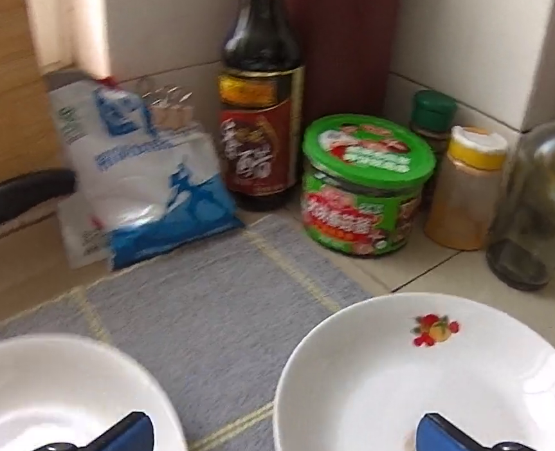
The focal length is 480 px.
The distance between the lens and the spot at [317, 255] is 37.8 cm.
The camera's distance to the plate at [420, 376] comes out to 27.5 cm.
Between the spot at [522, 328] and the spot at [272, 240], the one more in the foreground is the spot at [522, 328].
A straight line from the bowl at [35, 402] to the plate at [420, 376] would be 23.5 cm long.
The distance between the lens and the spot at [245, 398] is 26.7 cm.
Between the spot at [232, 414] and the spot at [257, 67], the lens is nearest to the spot at [232, 414].
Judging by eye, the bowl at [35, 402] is 24.1 cm from the camera.
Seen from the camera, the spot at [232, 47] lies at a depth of 35.8 cm.
